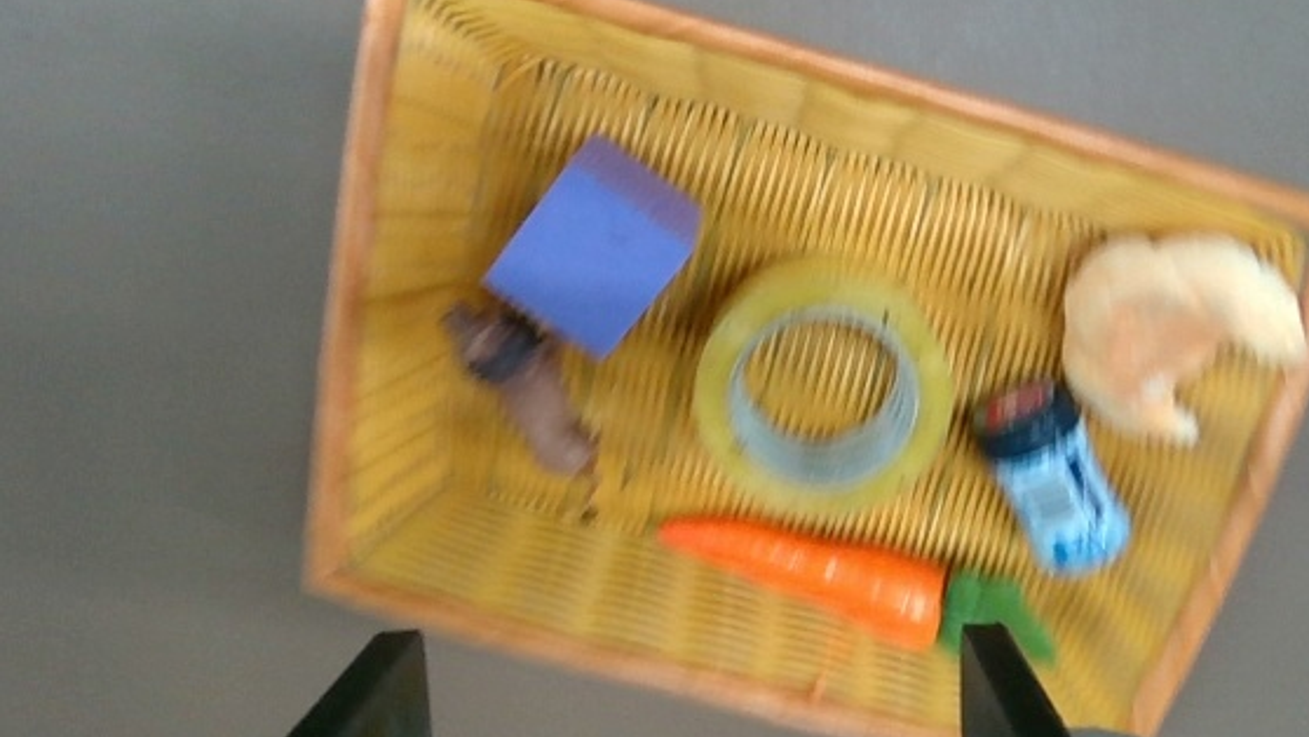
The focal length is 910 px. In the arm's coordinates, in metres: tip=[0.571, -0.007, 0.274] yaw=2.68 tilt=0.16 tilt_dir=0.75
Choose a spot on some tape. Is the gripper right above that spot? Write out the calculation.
Tape: pixel (848, 470)
Spot straight below the gripper: (754, 310)
Gap right in the picture ≈ 0.041 m
Gap up in the picture ≈ -0.077 m
Picture right, in the arm's axes = (cos(yaw), sin(yaw)) = (cos(2.68), sin(2.68)) = (-0.895, 0.445)
Picture up, in the arm's axes = (-sin(yaw), cos(yaw)) = (-0.445, -0.895)
Move = gap right * picture right + gap up * picture up = 0.041 * (-0.895, 0.445) + (-0.077) * (-0.445, -0.895) = (-0.002, 0.087) m
New position = tip + move = (0.571, -0.007) + (-0.002, 0.087) = (0.569, 0.080) m
Distance to move = sqrt((-0.002)^2 + 0.087^2) = 0.087 m
Lined up (within 0.02 m)? 0.087 >= 0.02, so no
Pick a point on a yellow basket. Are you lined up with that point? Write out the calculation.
Yellow basket: pixel (962, 198)
Spot straight below the gripper: (754, 310)
Gap right in the picture ≈ 0.091 m
Gap up in the picture ≈ 0.041 m
Picture right, in the arm's axes = (cos(yaw), sin(yaw)) = (cos(2.68), sin(2.68)) = (-0.895, 0.445)
Picture up, in the arm's axes = (-sin(yaw), cos(yaw)) = (-0.445, -0.895)
Move = gap right * picture right + gap up * picture up = 0.091 * (-0.895, 0.445) + 0.041 * (-0.445, -0.895) = (-0.100, 0.004) m
New position = tip + move = (0.571, -0.007) + (-0.100, 0.004) = (0.471, -0.003) m
Distance to move = sqrt((-0.100)^2 + 0.004^2) = 0.100 m
Lined up (within 0.02 m)? 0.100 >= 0.02, so no
